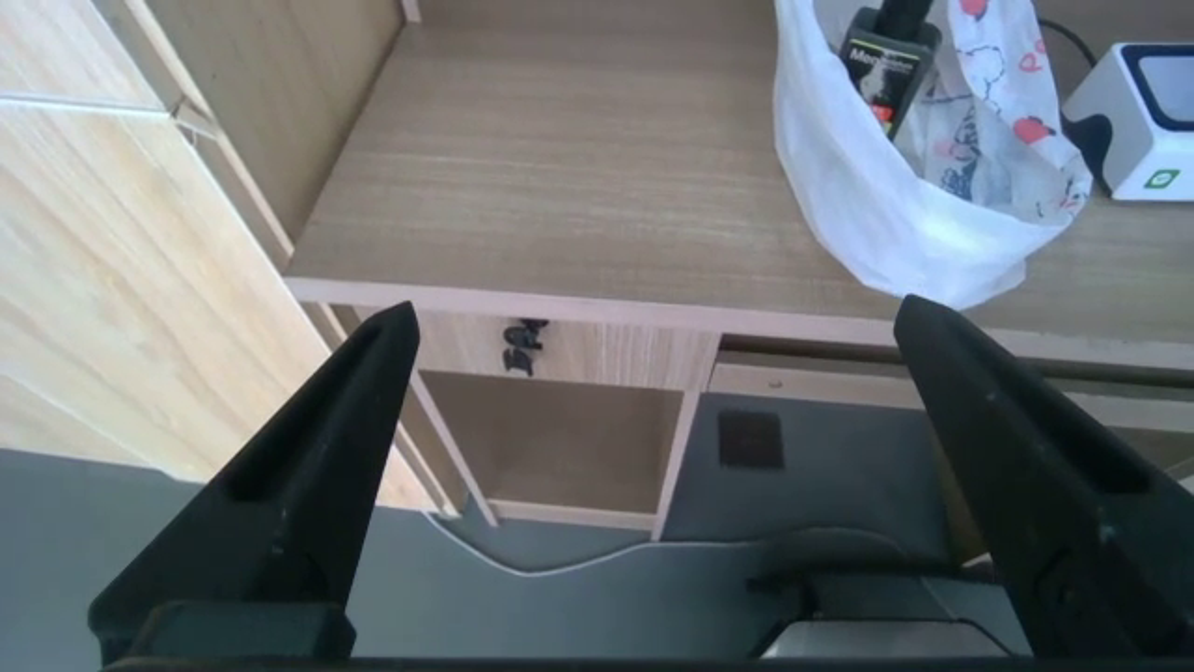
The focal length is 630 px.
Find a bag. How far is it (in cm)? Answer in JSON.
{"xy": [935, 208], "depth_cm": 33.7}
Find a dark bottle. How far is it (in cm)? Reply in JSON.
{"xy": [892, 40], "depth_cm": 41.5}
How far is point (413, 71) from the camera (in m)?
0.556
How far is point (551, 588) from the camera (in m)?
0.989
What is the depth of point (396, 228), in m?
0.453
